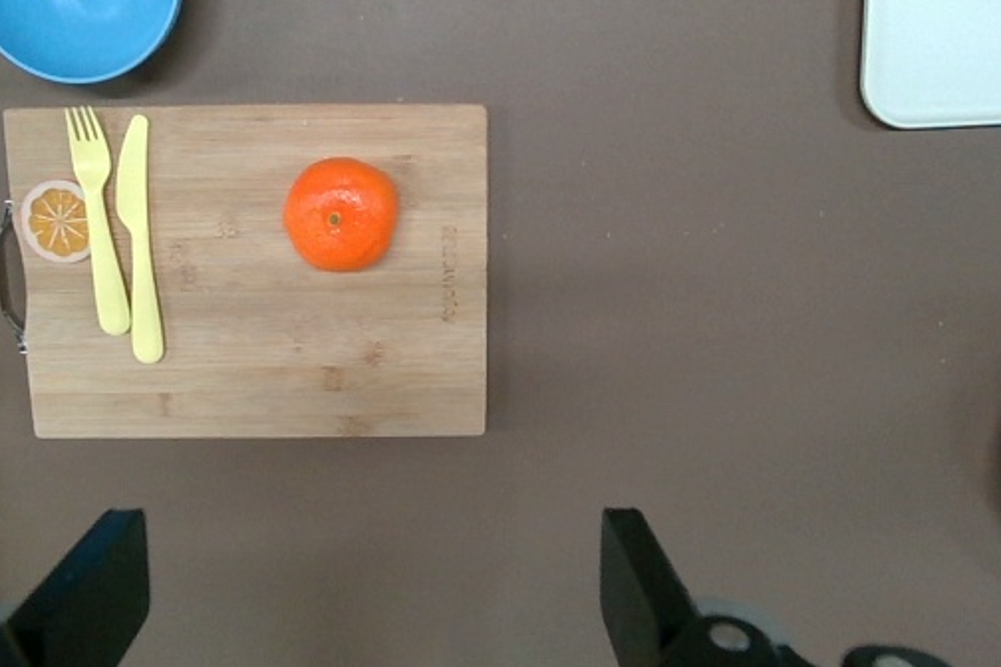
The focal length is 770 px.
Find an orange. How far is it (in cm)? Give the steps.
Pixel: (342, 205)
Edge pixels: (326, 269), (353, 160)
Size in pixels = sqrt((353 - 326)^2 + (269 - 160)^2) = 112 px
True size ≈ 7.2 cm
Distance from the camera = focal length * true size / size in pixels = 770 * 7.2 / 112 = 49.5 cm
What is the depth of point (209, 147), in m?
0.528
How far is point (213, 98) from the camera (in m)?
0.535
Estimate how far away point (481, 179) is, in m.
0.533
